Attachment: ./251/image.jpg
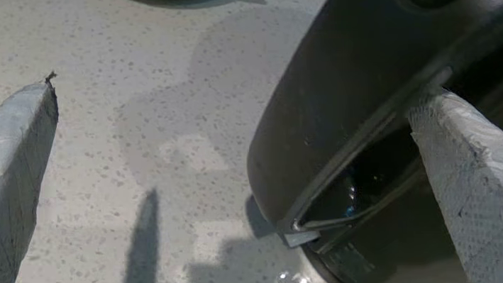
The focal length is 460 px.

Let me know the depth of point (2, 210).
Somewhere near 85 millimeters.
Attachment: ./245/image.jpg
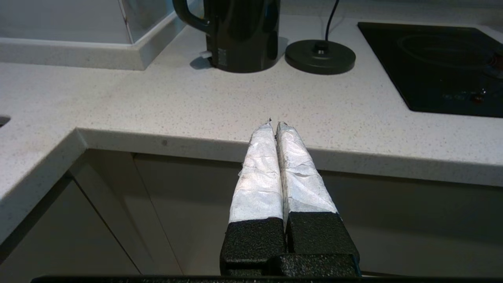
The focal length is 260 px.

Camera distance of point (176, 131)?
Its depth is about 353 millimeters.
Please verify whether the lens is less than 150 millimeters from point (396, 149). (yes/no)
No.
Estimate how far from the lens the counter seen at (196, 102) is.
Somewhere near 412 millimeters.
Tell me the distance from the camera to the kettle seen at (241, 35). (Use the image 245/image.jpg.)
Roughly 426 millimeters from the viewpoint.
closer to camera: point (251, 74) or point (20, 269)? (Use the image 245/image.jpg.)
Looks like point (20, 269).
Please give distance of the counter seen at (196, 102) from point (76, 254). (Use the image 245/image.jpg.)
Looks like 313 millimeters.
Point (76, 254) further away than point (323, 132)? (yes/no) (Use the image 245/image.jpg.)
Yes.
